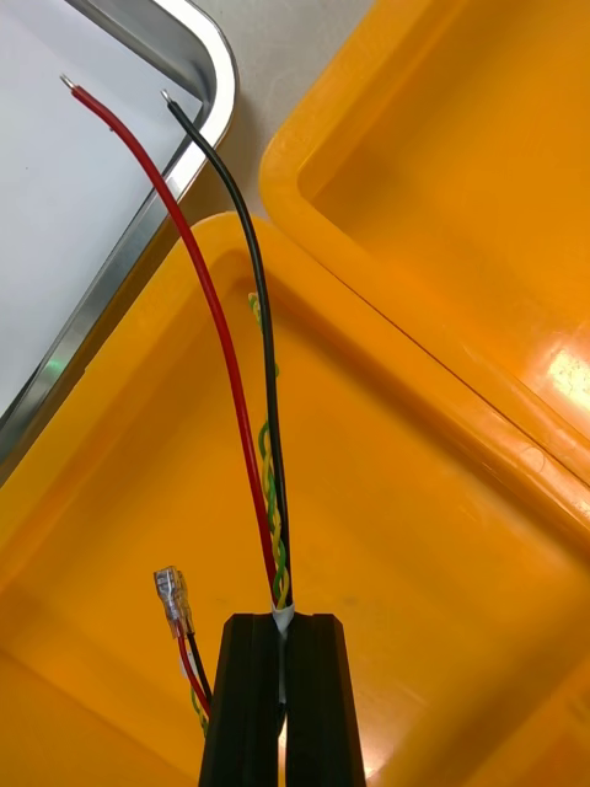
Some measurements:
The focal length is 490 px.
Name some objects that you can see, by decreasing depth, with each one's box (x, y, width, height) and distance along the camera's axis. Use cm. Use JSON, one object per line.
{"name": "yellow plastic tray", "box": [0, 215, 590, 572], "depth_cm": 27.8}
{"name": "yellow plastic tray", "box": [261, 0, 329, 482], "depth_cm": 24.9}
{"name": "silver metal tray", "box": [0, 0, 237, 484], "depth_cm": 22.2}

